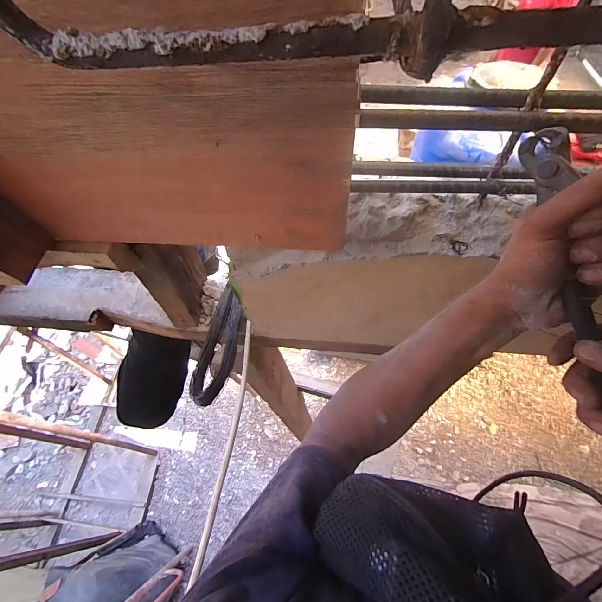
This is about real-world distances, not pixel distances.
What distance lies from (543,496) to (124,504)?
2579 millimetres

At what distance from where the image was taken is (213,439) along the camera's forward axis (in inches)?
97.54

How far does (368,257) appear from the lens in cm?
35.3

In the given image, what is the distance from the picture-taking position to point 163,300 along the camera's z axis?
49.5 cm

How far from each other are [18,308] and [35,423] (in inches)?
51.78

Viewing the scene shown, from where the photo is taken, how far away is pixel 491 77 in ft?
5.240

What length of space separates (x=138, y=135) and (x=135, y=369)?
2.464 ft

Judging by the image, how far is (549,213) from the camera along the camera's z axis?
8.87 inches

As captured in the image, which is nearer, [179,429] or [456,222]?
[456,222]

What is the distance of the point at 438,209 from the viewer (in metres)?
0.340

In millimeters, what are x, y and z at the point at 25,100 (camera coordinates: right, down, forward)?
(-173, -125, 205)

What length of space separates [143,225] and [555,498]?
2221 mm

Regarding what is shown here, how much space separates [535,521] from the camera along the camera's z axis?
154.1 cm

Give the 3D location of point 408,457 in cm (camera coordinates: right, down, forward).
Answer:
(78.1, 114.1, 237.2)

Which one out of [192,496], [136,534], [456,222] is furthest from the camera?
[192,496]

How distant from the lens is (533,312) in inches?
10.12

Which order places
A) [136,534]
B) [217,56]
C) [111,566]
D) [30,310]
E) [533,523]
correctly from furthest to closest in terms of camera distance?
[136,534]
[111,566]
[533,523]
[30,310]
[217,56]

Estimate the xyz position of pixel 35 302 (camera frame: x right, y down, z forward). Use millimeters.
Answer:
(-485, 2, 594)

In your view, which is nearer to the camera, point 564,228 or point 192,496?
point 564,228

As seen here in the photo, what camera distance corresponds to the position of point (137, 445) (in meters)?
2.416

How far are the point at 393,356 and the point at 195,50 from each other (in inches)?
11.82

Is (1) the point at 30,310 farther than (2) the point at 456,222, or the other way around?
(1) the point at 30,310
